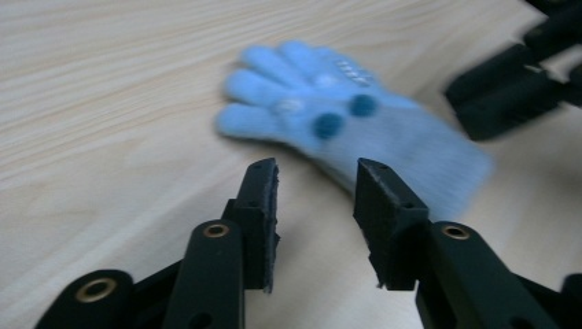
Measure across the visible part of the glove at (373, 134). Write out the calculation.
True size ≈ 13.6 cm
Opposite edges: (232, 72), (481, 183)
Apparent size = √((481 − 232)² + (183 − 72)²) = 273 px
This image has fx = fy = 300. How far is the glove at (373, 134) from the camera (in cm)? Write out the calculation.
Distance from the camera = focal length × true size / apparent size = 300 × 13.6 / 273 = 14.9 cm
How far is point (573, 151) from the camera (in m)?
0.214
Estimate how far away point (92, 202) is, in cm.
11.8
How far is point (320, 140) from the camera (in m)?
0.136
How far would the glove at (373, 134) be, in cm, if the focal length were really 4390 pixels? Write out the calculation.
Distance from the camera = focal length × true size / apparent size = 4390 × 13.6 / 273 = 218.7 cm
